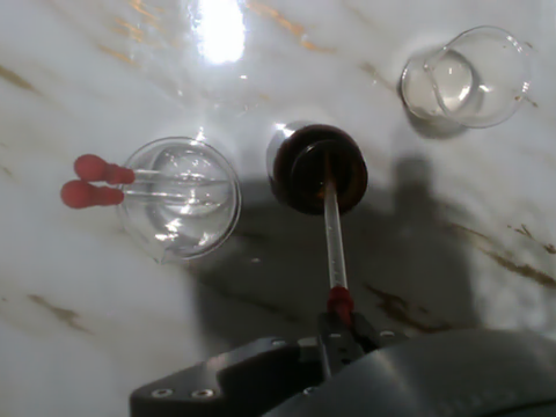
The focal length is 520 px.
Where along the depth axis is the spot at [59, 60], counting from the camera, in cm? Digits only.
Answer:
35.8
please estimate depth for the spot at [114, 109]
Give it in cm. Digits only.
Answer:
36.8
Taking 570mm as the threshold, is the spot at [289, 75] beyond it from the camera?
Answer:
no
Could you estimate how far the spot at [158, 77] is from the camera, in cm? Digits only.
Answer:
36.6
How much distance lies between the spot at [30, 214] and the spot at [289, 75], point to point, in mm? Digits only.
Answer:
213
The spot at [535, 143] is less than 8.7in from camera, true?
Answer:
no
